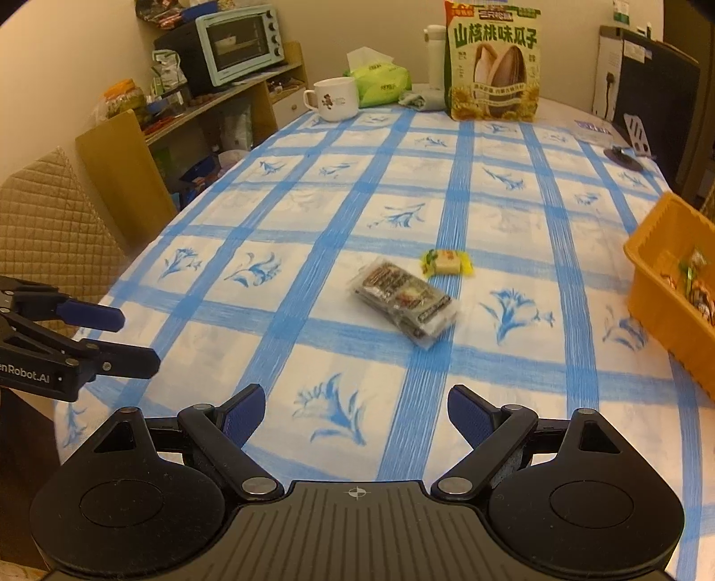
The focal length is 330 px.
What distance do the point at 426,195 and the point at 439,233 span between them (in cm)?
7.3

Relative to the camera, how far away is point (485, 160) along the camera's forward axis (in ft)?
1.38

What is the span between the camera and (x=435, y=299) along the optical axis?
0.799ft

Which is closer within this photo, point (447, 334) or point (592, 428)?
point (592, 428)

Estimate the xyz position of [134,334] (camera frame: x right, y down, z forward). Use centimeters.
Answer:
(-22.7, 2.6, 28.6)

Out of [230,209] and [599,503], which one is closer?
[599,503]

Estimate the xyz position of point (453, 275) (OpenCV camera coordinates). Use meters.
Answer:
(0.084, -0.029, 0.282)

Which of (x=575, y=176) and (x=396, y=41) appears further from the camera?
(x=396, y=41)

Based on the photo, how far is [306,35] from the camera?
105.3 cm

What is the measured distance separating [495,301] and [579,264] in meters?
0.11

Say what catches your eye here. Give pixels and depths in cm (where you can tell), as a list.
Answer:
- dark packet (405, 302): 24.2 cm
- bin (648, 286)

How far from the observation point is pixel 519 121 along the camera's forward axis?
21.03 inches

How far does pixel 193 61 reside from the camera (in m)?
0.82

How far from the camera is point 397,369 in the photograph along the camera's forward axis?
0.23m

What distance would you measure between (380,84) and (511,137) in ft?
1.04

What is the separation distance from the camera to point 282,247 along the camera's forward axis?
33.7 cm

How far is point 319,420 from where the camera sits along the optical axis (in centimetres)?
21.3

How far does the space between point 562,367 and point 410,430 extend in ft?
0.40
